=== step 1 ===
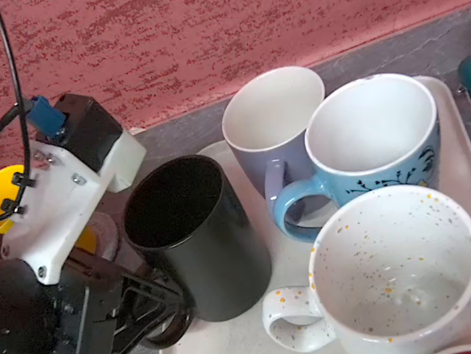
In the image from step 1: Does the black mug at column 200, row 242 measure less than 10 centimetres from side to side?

Yes.

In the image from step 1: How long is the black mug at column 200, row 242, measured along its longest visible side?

12.3 centimetres.

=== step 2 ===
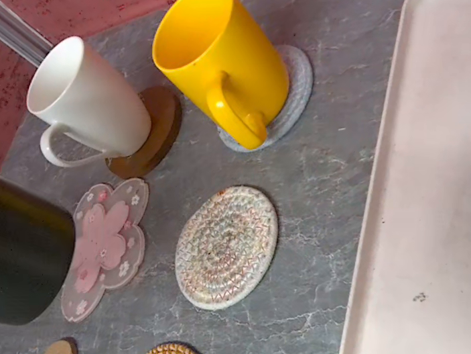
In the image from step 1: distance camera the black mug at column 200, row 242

30.2 centimetres.

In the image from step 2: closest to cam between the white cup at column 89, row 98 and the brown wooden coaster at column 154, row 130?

The white cup.

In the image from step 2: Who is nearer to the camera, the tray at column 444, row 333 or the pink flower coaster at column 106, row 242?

The tray.

